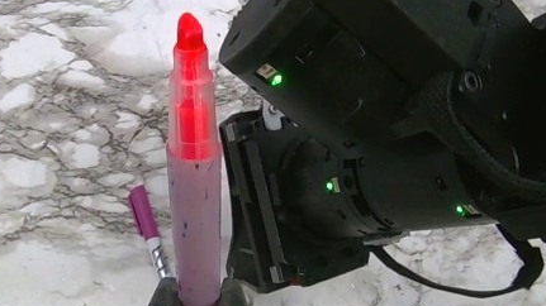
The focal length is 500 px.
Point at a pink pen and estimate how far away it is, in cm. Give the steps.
Pixel: (194, 148)
Opposite edges: (170, 195), (219, 195)
Apparent span = 219 - 170 = 49 px
True span ≈ 1.0 cm
Distance = focal length × true span / apparent span = 500 × 1.0 / 49 = 10.2 cm
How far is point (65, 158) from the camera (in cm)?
37.8
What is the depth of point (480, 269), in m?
0.415
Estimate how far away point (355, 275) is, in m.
0.392
